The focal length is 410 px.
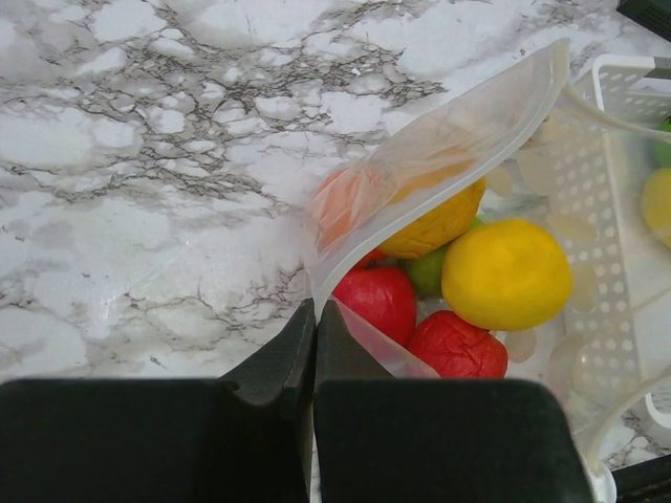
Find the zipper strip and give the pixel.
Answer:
(455, 187)

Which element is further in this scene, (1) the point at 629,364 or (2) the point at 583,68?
(2) the point at 583,68

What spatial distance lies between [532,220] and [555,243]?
0.537ft

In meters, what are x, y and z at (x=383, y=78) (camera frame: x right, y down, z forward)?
(0.042, -0.169, 0.387)

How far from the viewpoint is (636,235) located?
0.406m

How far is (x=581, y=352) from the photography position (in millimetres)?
355

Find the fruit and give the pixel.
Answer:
(506, 275)

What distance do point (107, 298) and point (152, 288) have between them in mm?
33

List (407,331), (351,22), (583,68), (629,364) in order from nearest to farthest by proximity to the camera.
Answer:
(407,331), (629,364), (351,22), (583,68)

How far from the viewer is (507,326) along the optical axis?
245 mm

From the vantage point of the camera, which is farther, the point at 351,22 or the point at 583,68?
the point at 583,68

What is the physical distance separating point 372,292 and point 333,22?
27.5 centimetres

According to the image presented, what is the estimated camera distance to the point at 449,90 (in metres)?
0.399

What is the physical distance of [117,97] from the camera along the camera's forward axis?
335 mm

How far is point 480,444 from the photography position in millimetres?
30

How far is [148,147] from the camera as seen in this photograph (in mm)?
333

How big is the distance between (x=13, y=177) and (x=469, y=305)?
34.4cm

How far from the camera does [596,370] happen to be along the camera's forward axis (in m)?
0.341

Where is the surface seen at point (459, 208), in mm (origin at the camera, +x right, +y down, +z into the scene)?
(71, -28, 240)
